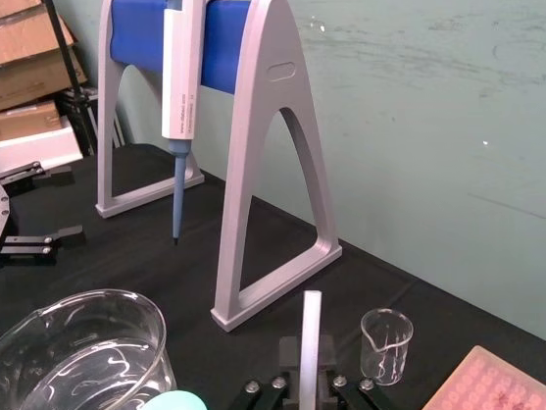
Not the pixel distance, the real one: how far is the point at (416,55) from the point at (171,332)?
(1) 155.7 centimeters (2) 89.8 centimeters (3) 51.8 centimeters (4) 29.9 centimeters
(3) 51.8 centimeters
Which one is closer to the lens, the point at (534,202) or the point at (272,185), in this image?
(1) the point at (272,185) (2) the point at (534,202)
(2) the point at (534,202)
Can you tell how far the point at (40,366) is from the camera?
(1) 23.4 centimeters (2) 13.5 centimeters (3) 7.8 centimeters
(1) 23.4 centimeters
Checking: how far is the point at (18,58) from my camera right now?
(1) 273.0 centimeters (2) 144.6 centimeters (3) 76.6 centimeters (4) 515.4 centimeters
(2) 144.6 centimeters
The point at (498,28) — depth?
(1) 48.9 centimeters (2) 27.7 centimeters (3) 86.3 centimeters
(1) 48.9 centimeters
